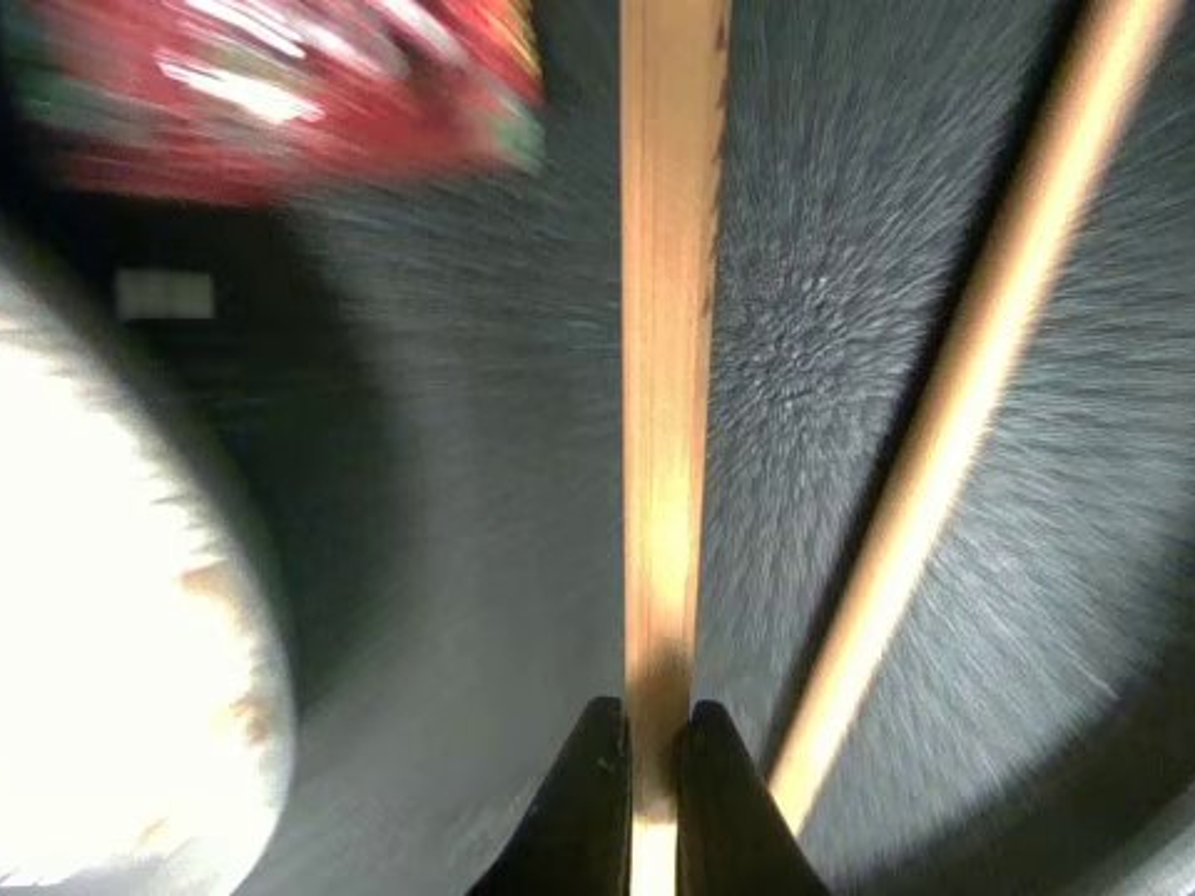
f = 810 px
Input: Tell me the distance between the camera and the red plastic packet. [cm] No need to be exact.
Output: 10 cm
